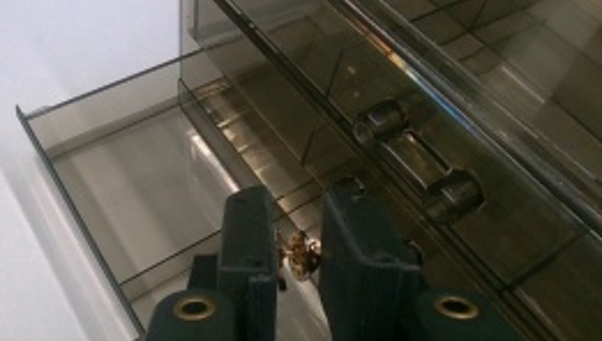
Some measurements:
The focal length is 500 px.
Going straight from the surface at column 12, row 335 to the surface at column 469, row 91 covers 16 centimeters.
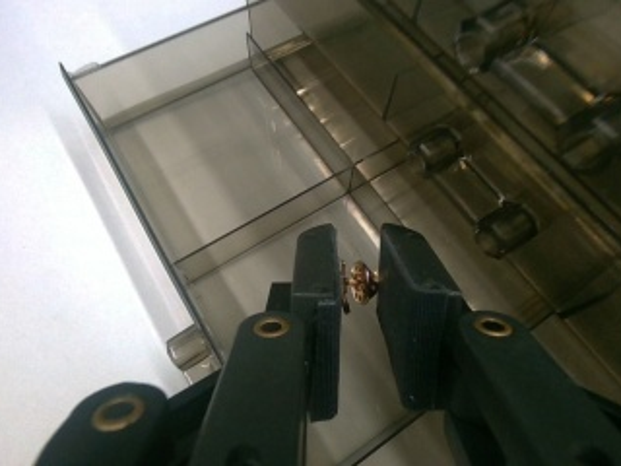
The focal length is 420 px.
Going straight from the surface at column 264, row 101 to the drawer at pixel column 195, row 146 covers 3 centimeters.
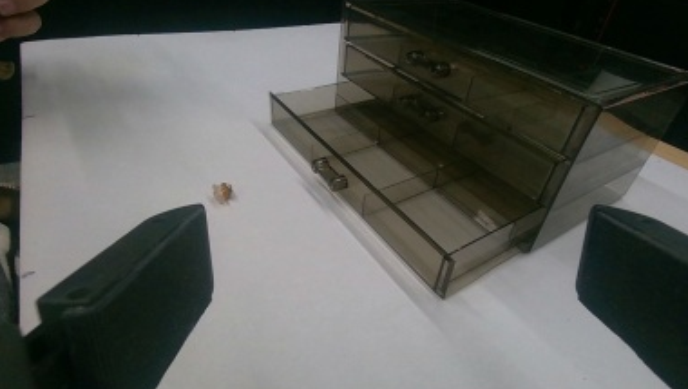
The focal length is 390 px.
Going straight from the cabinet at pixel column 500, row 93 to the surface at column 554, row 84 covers 3 centimeters.
